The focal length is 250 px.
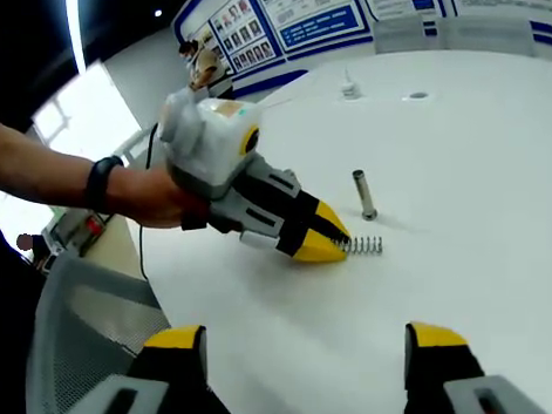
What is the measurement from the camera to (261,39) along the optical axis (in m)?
2.65

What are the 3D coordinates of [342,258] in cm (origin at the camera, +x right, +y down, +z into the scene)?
(6.3, 4.9, 22.4)

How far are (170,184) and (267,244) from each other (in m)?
0.10

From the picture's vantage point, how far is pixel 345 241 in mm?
234

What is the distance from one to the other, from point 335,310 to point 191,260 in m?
0.23

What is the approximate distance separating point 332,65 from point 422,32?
1.03 meters

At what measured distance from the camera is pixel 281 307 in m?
0.22

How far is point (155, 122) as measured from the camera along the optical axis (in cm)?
403.3

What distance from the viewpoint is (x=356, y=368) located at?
0.14m

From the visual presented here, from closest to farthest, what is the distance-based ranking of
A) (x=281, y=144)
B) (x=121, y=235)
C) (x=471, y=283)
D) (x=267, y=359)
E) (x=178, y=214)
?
(x=471, y=283) → (x=267, y=359) → (x=178, y=214) → (x=281, y=144) → (x=121, y=235)

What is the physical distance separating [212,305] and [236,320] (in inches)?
1.69

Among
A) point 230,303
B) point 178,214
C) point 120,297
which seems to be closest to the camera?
point 178,214

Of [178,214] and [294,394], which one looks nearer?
[294,394]

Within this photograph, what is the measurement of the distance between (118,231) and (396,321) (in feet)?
12.45

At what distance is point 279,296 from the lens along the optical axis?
230 mm

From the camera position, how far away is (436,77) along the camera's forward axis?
1.535ft

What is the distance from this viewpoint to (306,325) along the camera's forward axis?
7.61 inches

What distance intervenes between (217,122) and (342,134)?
12.38 inches

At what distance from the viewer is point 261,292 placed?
24.3 centimetres

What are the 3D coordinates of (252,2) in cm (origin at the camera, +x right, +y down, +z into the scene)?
(-38.5, -249.7, 225.8)

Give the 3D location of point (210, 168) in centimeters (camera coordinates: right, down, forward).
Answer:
(-4.8, -2.8, 17.4)

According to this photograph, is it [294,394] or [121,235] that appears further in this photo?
[121,235]

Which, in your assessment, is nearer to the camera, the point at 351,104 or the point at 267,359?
the point at 267,359
